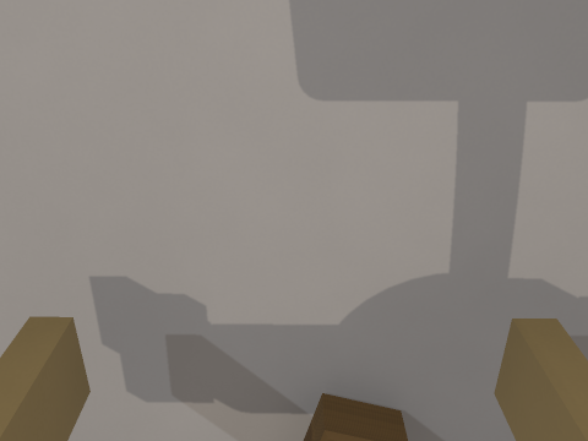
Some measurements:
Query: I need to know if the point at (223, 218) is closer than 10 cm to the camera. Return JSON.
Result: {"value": false}
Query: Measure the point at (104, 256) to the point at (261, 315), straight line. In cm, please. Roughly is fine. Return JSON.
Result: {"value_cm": 5}
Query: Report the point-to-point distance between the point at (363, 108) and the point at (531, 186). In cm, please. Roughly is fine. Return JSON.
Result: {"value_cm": 5}
